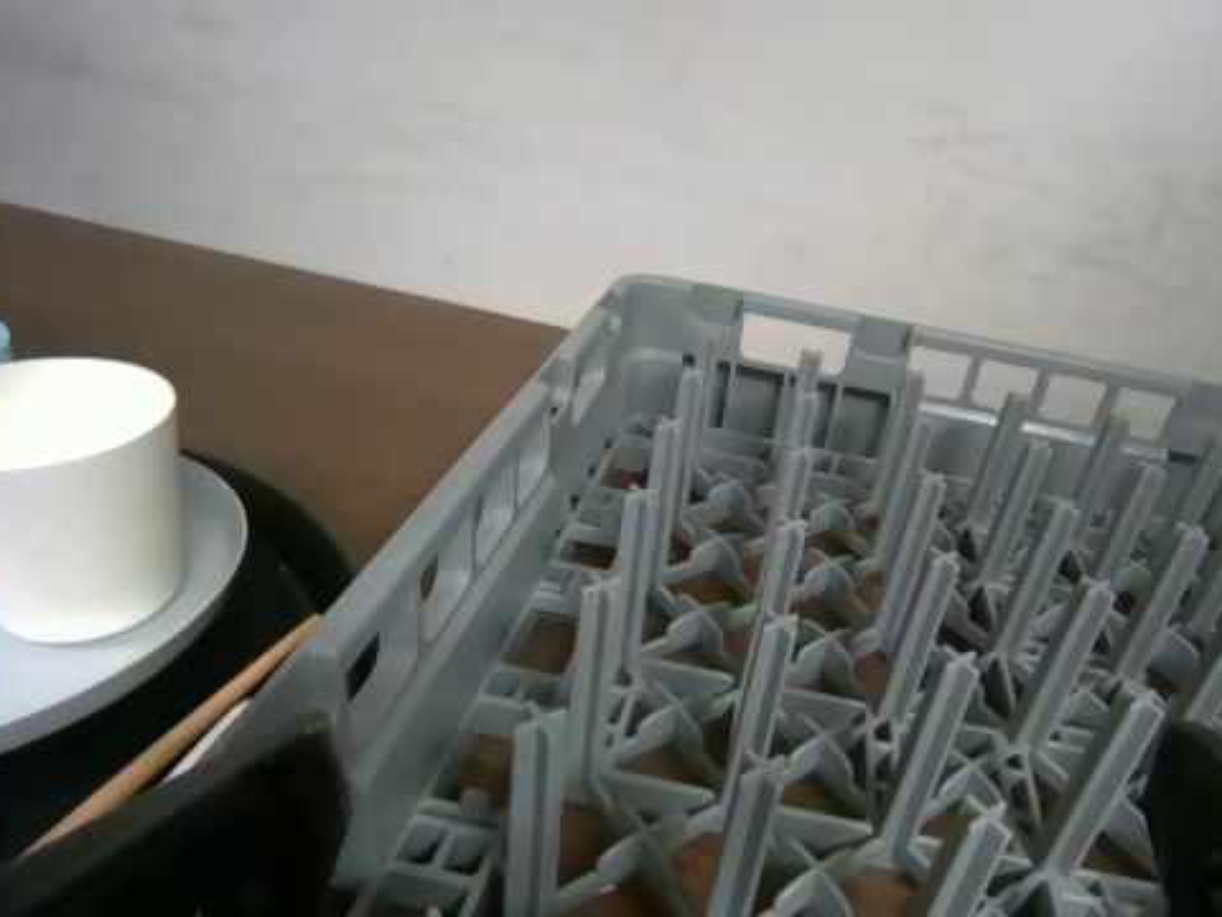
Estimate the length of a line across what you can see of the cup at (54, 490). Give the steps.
Physical size ≈ 10.2 cm
Edges: (54, 360), (54, 643)
Size in the image = 643 − 360 = 283 px
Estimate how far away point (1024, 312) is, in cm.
57.0
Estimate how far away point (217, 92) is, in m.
0.61
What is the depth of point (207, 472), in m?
0.37
